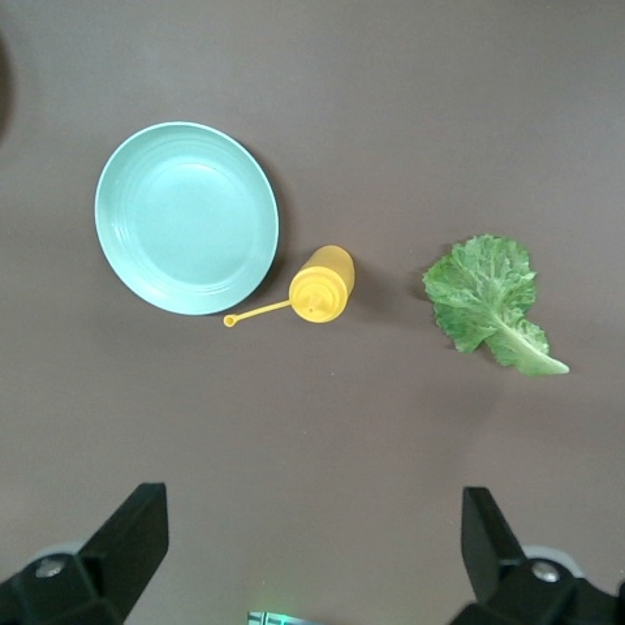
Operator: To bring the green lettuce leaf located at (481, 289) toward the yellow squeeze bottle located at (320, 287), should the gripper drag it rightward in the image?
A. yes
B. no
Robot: B
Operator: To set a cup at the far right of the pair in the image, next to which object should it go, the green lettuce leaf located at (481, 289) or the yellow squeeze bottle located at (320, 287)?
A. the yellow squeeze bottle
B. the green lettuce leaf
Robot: B
